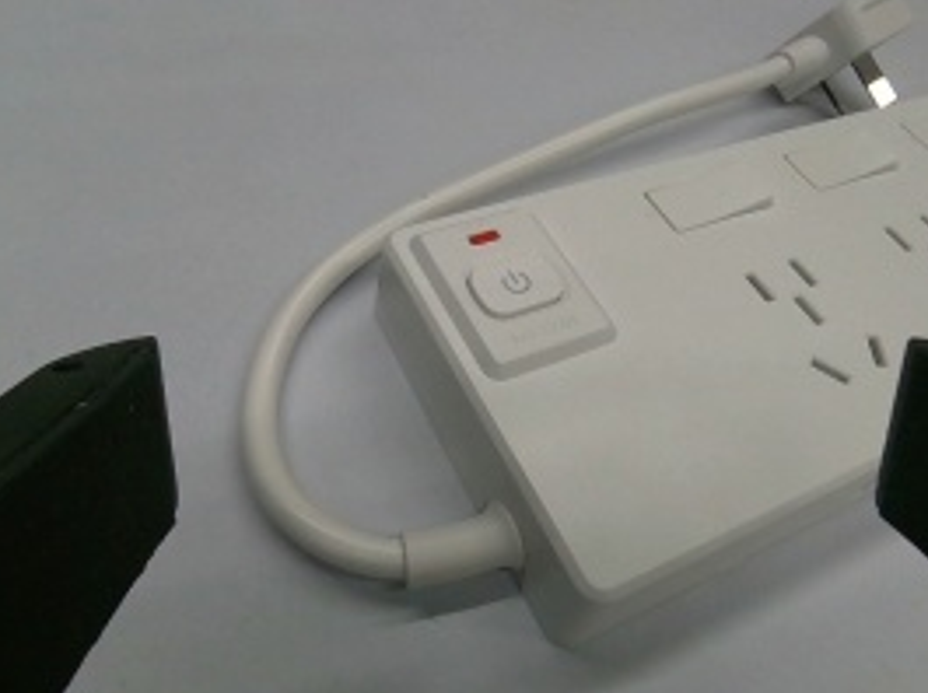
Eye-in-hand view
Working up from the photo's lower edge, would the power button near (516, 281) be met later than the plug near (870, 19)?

no

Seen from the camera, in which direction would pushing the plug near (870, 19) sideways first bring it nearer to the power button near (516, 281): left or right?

left

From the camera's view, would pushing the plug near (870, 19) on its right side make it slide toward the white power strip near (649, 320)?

yes

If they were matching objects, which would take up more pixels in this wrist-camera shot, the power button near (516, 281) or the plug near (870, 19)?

the power button

